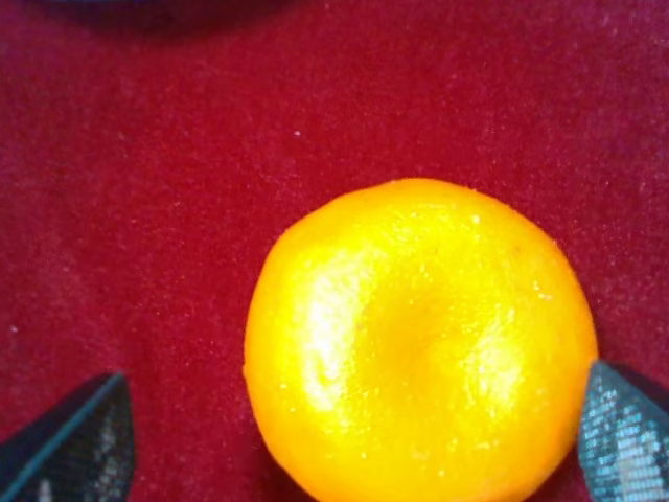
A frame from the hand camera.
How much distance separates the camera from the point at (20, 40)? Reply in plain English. I'd estimate 17.8 cm.
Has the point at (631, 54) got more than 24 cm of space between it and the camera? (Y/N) N
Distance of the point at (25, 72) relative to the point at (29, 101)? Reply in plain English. Estimated: 0.9 cm.
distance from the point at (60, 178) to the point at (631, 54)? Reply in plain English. About 16.2 cm.
